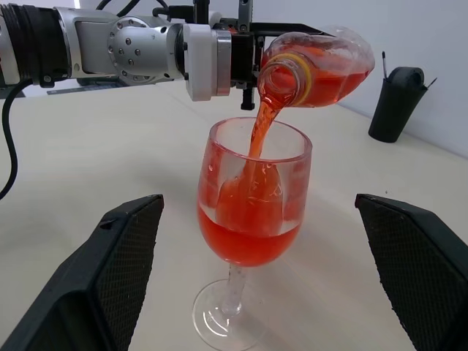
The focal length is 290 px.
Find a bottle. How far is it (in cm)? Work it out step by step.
Pixel: (309, 71)
Edge pixels: (311, 35), (320, 106)
Size in the image = √((320 − 311)² + (106 − 35)²) = 72 px
Actual size ≈ 4.6 cm
Distance = focal length × actual size ÷ size in the image = 290 × 4.6 ÷ 72 = 18.5 cm
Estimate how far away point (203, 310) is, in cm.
25.9
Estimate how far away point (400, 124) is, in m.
0.583
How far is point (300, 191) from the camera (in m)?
0.172
